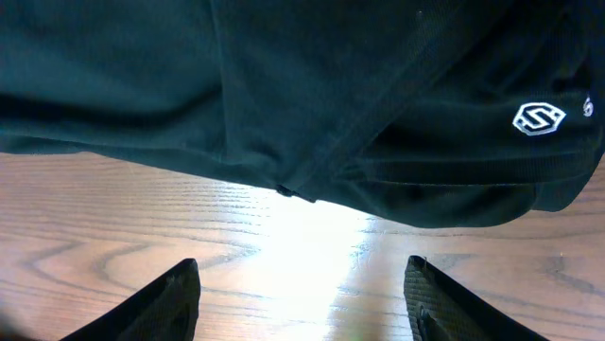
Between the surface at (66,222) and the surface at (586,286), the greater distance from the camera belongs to the surface at (66,222).
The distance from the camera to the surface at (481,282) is 23.1 centimetres.
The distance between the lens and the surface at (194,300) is 9.2 centimetres.
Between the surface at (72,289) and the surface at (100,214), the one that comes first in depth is the surface at (100,214).
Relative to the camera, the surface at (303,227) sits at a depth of 23.9 centimetres.
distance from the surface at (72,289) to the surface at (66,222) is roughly 11.3 centimetres
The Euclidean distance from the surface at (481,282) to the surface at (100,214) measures 32.8 centimetres.
